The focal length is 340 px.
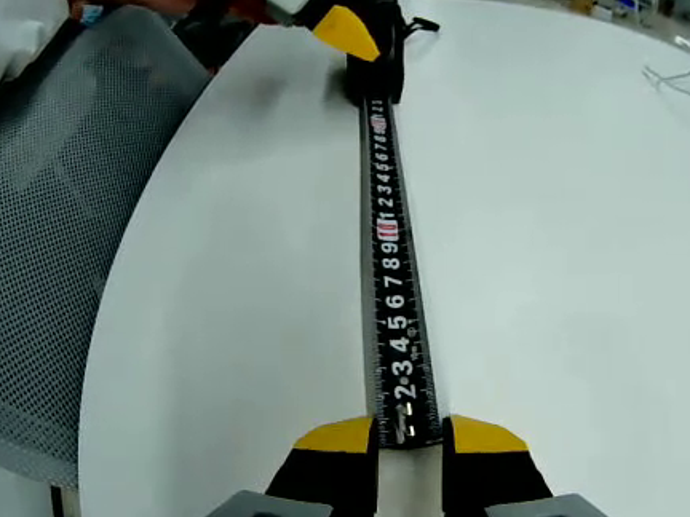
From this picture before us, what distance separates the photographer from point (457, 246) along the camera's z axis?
16.3 cm

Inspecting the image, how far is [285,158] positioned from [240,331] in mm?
118

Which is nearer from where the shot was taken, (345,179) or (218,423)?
(218,423)

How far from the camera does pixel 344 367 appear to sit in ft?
0.466

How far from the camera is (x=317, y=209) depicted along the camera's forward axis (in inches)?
7.53

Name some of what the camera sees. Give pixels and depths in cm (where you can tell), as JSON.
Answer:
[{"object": "grey mesh chair", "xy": [26, 259]}, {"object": "case", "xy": [377, 67], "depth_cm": 23.3}]

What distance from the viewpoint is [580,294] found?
137 mm

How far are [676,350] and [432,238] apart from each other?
15.0 centimetres

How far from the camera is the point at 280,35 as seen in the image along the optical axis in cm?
39.8

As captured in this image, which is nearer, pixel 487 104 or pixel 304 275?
pixel 304 275

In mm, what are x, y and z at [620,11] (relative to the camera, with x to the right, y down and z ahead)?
(3059, -2993, 2160)

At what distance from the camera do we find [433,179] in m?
0.189

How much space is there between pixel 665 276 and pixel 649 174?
91 mm

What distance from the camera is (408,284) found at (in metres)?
0.153

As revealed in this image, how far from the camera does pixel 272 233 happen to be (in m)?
0.187

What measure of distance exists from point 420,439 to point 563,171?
17.9cm

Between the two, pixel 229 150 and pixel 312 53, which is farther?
pixel 312 53

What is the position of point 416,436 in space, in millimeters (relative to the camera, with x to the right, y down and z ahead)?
(24, 66, 111)
